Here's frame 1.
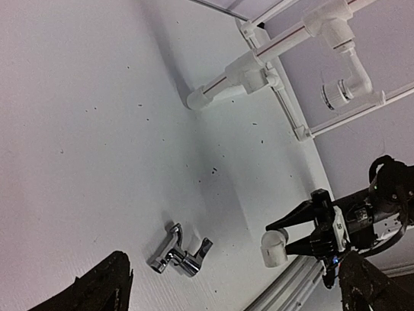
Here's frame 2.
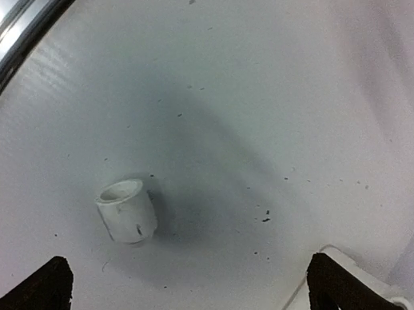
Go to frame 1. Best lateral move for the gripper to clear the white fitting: left.
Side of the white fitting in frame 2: left.
